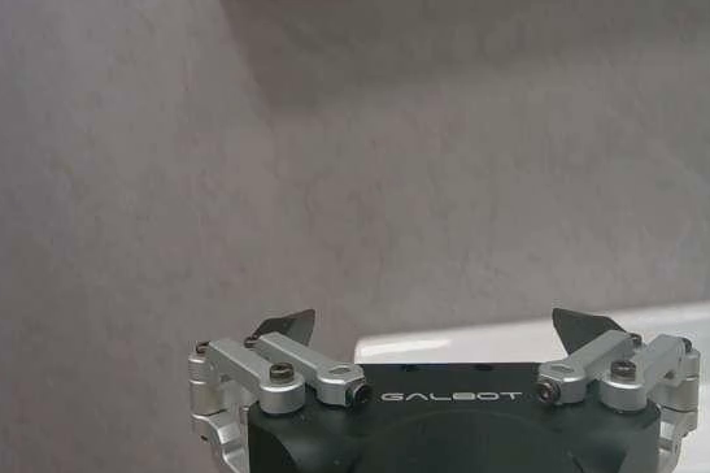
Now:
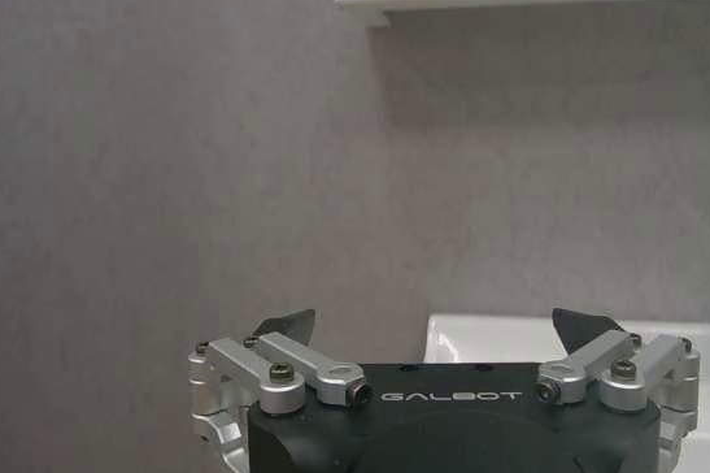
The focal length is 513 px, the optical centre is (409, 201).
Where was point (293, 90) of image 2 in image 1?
[141, 79]
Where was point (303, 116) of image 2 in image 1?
[159, 111]
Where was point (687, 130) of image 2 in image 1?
[649, 52]
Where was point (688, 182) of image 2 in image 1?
[661, 121]
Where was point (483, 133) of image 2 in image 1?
[384, 97]
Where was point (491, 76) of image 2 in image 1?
[380, 20]
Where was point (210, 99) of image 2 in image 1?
[45, 107]
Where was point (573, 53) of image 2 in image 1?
out of view
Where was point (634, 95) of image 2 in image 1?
[571, 15]
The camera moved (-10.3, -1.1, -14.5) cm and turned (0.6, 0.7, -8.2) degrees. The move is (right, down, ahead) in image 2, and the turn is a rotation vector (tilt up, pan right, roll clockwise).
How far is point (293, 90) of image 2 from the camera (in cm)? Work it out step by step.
Match in image 1: (141, 79)
Lens distortion: small
Without the rotation = (141, 79) rotated by (-0.6, -0.7, 8.2) degrees = (154, 46)
Parallax in x = 154 - 293 = -139 px
Pixels from centre = 154 - 409 = -255 px
Depth = (focal length * move right - pixels from centre * move ahead) / parallax = (513 * (-10.3) - (-255) * (-14.5)) / (-139) = (-5283.9 - 3697.5) / (-139) = -8981.4 / (-139) = 64.6 cm
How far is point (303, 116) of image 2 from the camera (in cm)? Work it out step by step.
Match in image 1: (159, 111)
Lens distortion: small
Without the rotation = (159, 111) rotated by (-0.6, -0.7, 8.2) degrees = (167, 81)
Parallax in x = 167 - 303 = -136 px
Pixels from centre = 167 - 409 = -242 px
Depth = (focal length * move right - pixels from centre * move ahead) / parallax = (513 * (-10.3) - (-242) * (-14.5)) / (-136) = (-5283.9 - 3509) / (-136) = -8792.9 / (-136) = 64.7 cm
